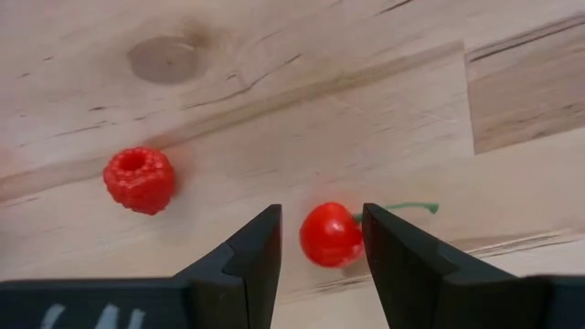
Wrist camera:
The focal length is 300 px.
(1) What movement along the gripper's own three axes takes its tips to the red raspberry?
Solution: Left by 66 millimeters, up by 17 millimeters, back by 1 millimeter.
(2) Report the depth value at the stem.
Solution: Approximately 124 millimeters.
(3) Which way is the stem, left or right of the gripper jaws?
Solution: Right.
